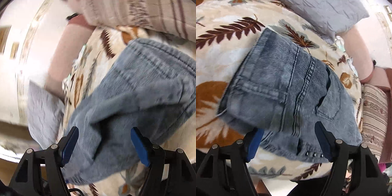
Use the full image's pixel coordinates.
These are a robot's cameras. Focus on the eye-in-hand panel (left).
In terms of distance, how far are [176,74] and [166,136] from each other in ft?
0.258

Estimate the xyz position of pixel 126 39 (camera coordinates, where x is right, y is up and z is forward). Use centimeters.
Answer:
(7.1, 15.5, 20.0)

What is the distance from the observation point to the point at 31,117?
0.635m

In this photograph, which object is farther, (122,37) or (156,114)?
(122,37)

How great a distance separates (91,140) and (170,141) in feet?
0.472

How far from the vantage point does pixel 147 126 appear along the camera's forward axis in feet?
0.373

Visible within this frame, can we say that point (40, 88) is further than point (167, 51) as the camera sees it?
Yes

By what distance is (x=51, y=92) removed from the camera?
2.292 feet

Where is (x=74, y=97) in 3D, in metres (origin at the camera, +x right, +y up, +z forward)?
(-0.116, 0.003, 0.458)

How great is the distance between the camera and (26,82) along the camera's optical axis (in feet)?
2.666

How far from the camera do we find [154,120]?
0.104 metres

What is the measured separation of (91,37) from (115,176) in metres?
0.627

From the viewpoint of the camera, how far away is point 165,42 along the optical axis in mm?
104

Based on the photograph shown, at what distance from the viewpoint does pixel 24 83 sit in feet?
2.663

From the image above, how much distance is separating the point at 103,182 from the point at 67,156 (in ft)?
0.615

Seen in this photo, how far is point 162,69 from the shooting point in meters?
0.096

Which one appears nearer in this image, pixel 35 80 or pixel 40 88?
pixel 40 88
